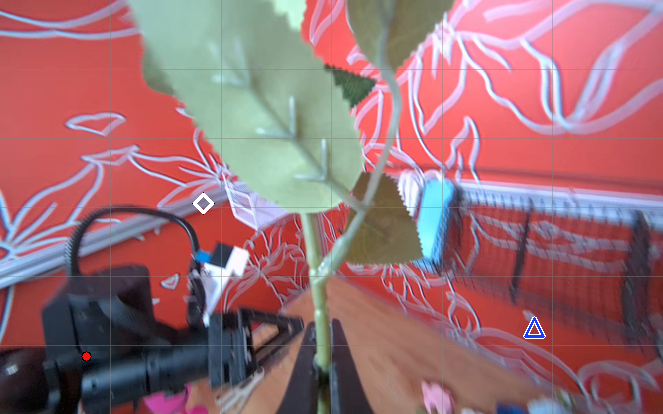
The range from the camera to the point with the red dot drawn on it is 20.7 centimetres.
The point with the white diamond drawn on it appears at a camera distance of 60.0 centimetres.
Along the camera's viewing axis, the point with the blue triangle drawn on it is 47.8 centimetres out.
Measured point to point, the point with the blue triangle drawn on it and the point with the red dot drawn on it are 71.2 centimetres apart.
